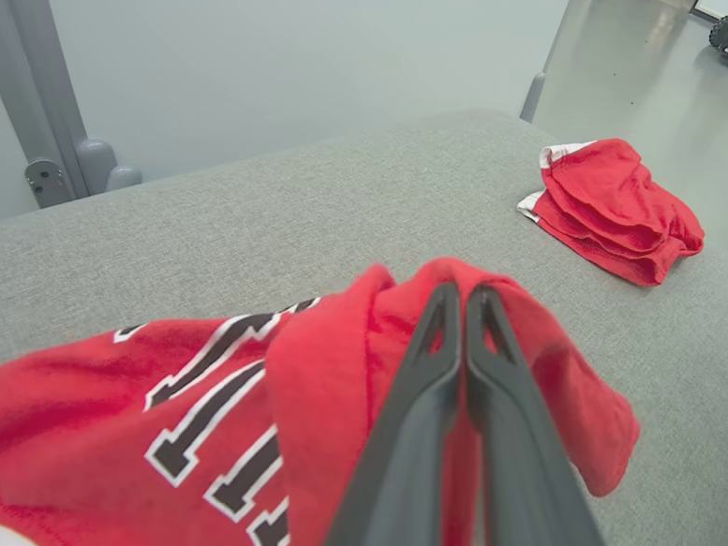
The depth at point (349,25) is 72.6 cm.
From the lens, point (697,241) is about 39.2 cm away.
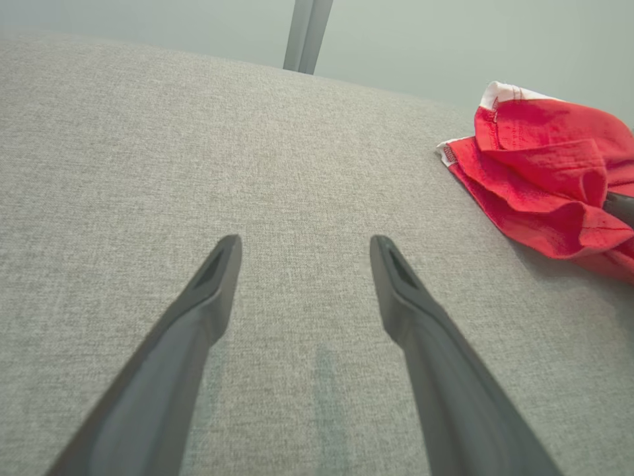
The depth at point (361,402) is 13.8 cm.
From the lens, point (55,45) is about 25.7 cm away.
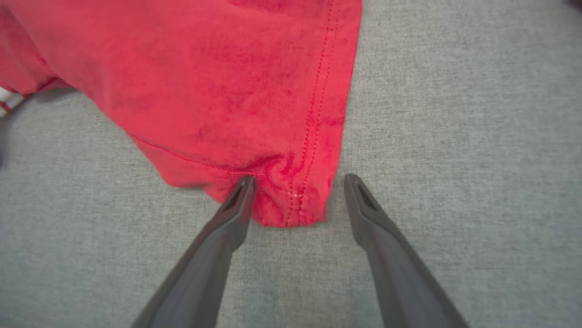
The depth at point (153,17) is 10.9 cm.
From the lens, point (312,123) is about 10.9 cm away.
